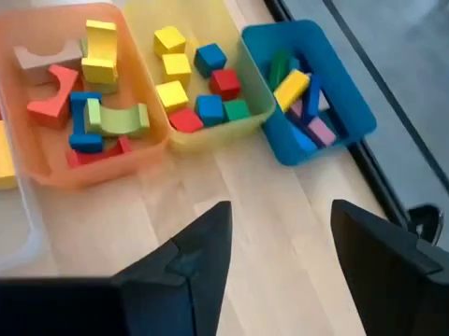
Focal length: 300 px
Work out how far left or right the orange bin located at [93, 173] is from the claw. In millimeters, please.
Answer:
Left: 161 mm.
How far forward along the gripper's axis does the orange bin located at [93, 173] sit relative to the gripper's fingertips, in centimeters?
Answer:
17 cm.
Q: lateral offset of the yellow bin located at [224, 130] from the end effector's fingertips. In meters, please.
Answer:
Left: 0.04 m.
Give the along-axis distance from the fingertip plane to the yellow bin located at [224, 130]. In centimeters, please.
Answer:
23 cm.
